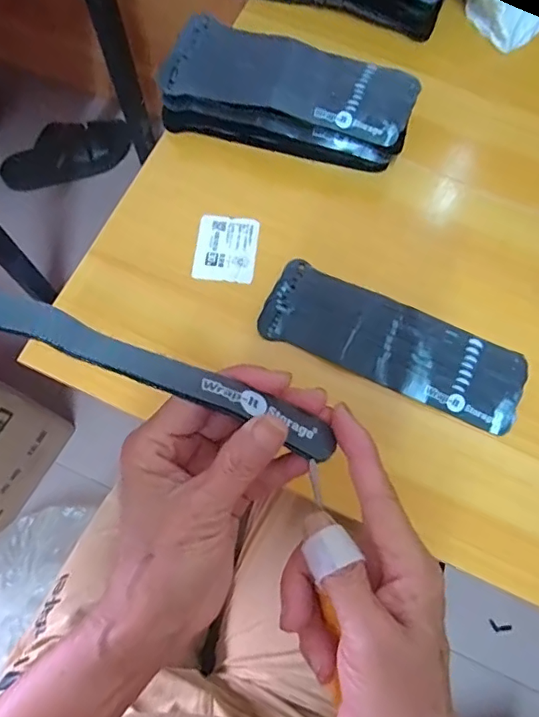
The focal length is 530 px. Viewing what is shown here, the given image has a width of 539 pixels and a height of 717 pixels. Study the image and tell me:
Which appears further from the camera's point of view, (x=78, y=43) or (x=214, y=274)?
(x=78, y=43)

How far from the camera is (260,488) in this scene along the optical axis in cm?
25.0

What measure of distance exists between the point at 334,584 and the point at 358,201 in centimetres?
33.6

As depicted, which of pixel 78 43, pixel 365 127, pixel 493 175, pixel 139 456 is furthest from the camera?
pixel 78 43

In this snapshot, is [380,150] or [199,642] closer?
[380,150]

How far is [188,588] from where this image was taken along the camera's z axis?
0.728ft

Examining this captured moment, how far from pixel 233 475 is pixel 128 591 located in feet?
0.21

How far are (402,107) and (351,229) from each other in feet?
0.34

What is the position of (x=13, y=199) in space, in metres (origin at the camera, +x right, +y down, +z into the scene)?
(-0.516, -0.321, 1.074)

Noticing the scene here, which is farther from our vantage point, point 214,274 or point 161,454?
point 214,274

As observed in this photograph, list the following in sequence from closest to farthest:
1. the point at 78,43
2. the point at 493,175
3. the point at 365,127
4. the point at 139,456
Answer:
the point at 139,456
the point at 365,127
the point at 493,175
the point at 78,43

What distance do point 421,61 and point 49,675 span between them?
558 millimetres

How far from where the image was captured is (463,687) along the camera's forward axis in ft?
2.59

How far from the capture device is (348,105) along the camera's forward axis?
427 mm

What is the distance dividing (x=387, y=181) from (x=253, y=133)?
12.4cm

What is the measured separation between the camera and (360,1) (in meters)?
0.49

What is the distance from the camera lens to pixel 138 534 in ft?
0.74

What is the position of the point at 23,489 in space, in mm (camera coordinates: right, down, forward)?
(-381, 203, 822)

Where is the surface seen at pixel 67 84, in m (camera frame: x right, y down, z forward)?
(-0.415, -0.564, 1.095)

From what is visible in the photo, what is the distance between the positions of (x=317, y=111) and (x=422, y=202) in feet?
0.40

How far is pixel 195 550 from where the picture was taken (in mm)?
221

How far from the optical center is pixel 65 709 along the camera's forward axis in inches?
9.31

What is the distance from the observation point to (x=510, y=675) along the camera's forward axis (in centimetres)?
78.7
